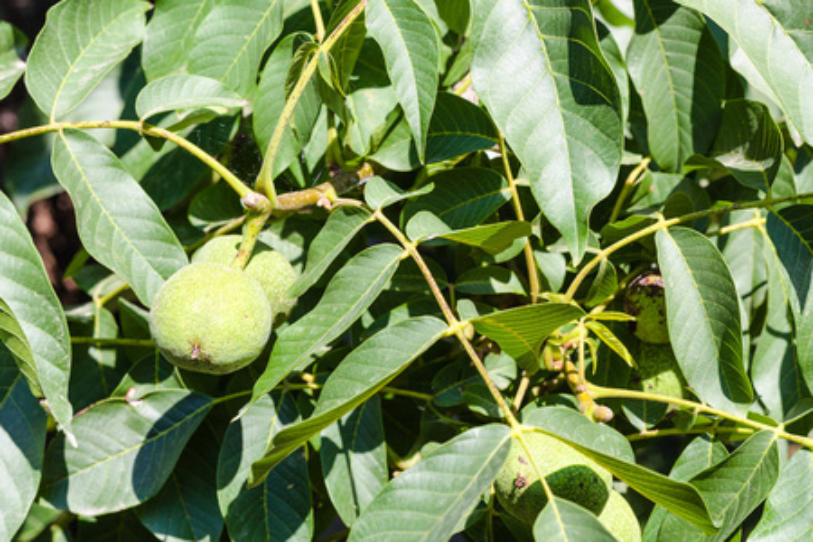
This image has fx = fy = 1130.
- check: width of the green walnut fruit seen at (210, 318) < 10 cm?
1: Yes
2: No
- 1
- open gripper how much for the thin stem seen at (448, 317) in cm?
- 0.3 cm
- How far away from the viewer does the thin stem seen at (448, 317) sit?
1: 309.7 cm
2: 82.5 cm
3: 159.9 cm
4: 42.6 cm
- 4
